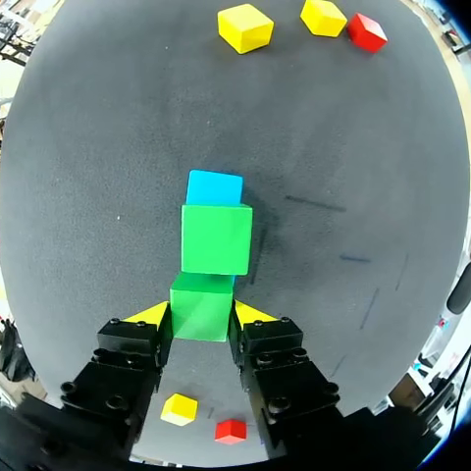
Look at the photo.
How much is the width of the green cube located at (215, 231)?
=> Measured across, the green cube located at (215, 231) comes to 2.9 centimeters.
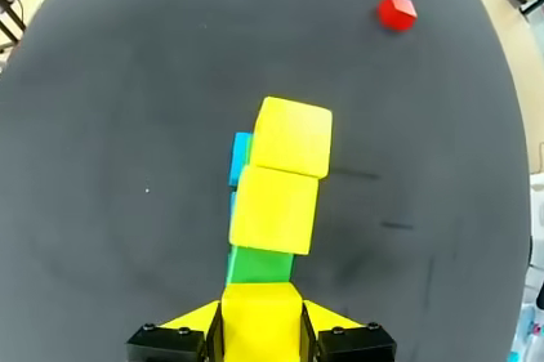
How much is the width of the end yellow cube located at (276, 201)?
=> Measured across, the end yellow cube located at (276, 201) comes to 3.0 centimeters.
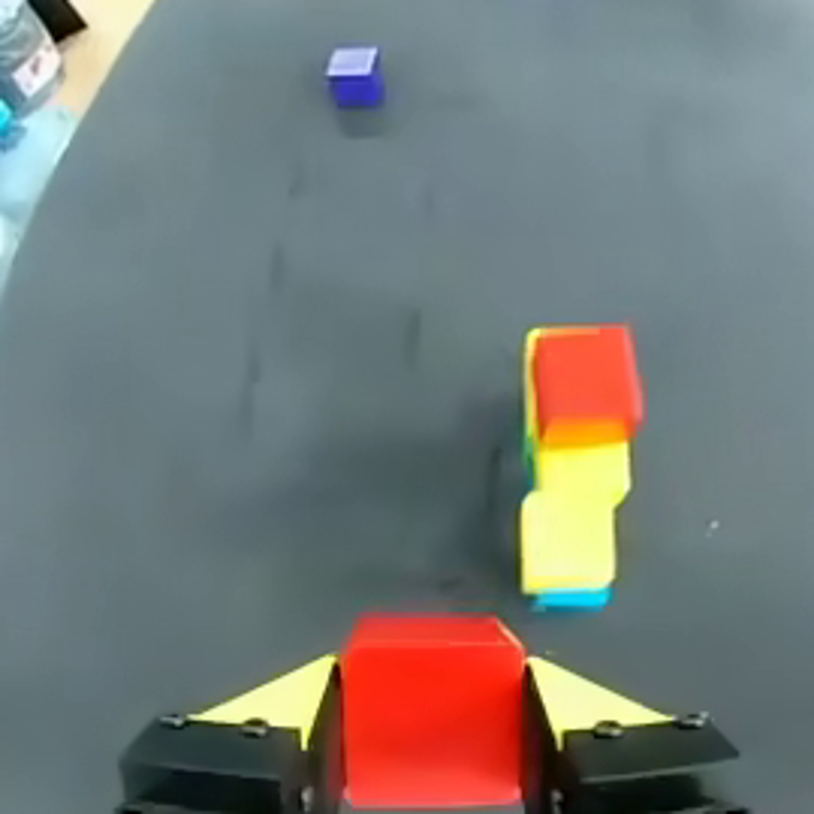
How much is the width of the yellow cube located at (565, 532)?
=> Measured across, the yellow cube located at (565, 532) comes to 3.1 centimeters.
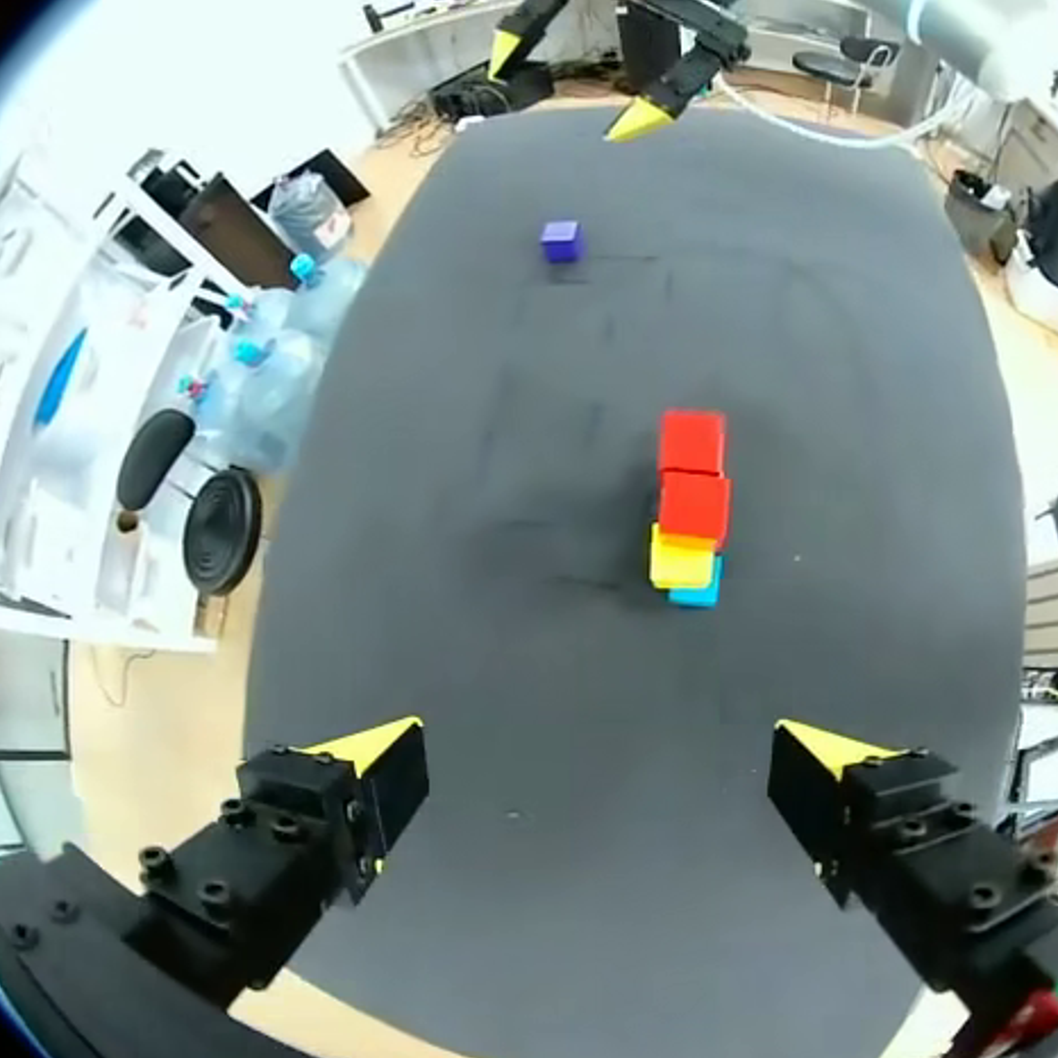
How much is the width of the red cube located at (693, 434)?
=> Measured across, the red cube located at (693, 434) comes to 3.0 centimeters.
